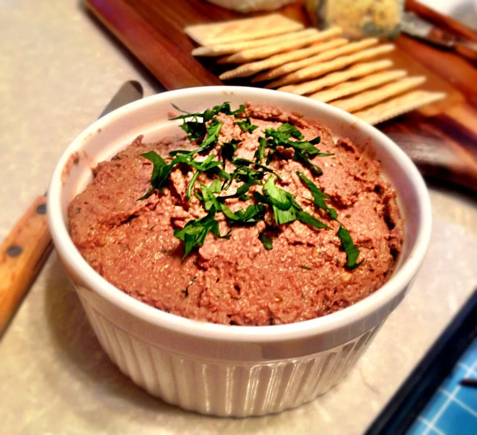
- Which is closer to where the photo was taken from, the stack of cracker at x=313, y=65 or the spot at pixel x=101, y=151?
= spot at pixel x=101, y=151
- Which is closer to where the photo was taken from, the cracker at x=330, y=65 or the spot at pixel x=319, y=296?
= spot at pixel x=319, y=296
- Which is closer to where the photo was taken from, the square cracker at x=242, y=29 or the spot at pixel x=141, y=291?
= spot at pixel x=141, y=291
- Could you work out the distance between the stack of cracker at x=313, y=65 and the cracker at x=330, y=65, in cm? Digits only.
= 0.7
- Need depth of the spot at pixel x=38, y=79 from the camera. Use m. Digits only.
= 0.306
